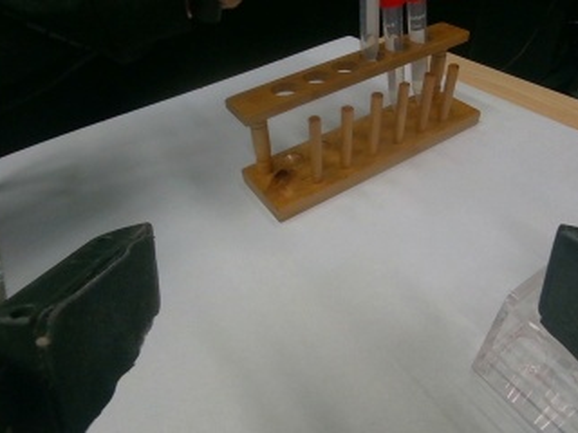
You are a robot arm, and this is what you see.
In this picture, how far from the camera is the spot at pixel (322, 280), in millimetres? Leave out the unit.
278
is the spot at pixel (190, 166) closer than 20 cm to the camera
no
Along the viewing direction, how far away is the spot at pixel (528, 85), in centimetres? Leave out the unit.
48.1
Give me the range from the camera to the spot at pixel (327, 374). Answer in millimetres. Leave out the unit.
229
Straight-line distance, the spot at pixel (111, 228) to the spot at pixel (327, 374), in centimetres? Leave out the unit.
21.9
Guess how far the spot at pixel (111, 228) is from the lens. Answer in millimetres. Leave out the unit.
336
